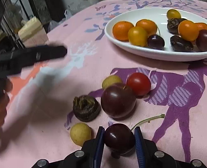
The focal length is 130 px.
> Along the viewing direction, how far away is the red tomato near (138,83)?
14.3 cm
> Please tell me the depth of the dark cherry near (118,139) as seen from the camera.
10.1 cm
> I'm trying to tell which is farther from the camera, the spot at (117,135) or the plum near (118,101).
The plum near (118,101)
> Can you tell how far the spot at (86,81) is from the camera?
20.9 cm
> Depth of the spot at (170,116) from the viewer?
12.4 cm
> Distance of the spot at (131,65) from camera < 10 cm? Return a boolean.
False
